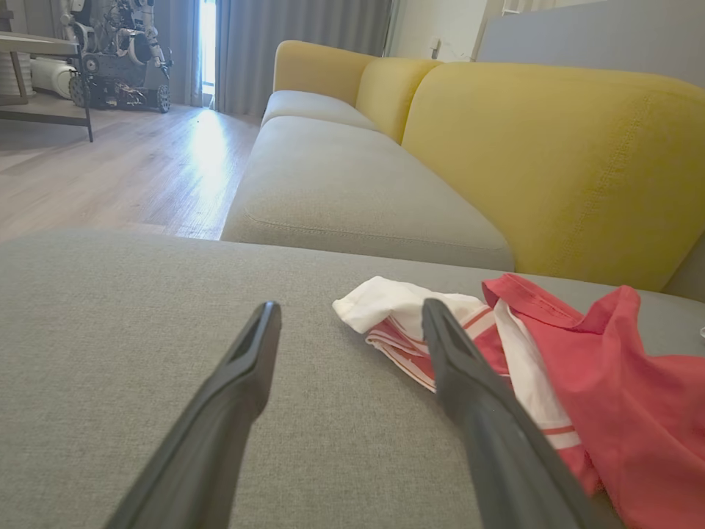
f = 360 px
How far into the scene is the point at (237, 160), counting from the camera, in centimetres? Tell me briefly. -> About 206.7 cm from the camera.
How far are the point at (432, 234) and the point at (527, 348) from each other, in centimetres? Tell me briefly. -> Roughly 43.0 cm.
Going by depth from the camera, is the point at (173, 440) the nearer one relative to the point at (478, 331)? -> yep
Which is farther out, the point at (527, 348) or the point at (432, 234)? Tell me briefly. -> the point at (432, 234)
